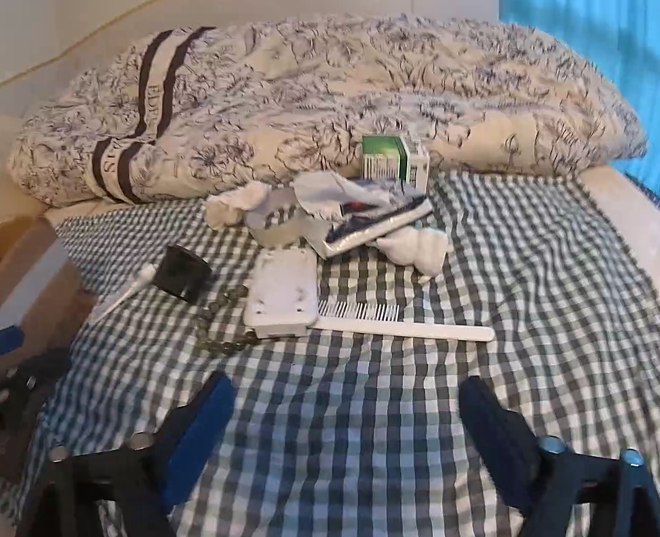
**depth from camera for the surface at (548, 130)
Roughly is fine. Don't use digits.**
Three hundred eighty millimetres.

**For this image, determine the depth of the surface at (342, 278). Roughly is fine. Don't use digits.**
Three hundred twenty-two millimetres.

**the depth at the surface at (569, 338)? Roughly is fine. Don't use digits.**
Two hundred nineteen millimetres.

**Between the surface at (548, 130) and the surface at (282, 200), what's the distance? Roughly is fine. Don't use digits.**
Four hundred eighteen millimetres.

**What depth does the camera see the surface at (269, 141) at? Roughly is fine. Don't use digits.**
Four hundred sixty-seven millimetres.

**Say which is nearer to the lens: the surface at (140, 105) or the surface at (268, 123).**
The surface at (268, 123).

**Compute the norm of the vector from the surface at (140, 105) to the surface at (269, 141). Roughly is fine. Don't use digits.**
Five hundred eighteen millimetres.

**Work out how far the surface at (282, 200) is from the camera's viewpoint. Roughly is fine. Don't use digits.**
Four hundred twenty-four millimetres.

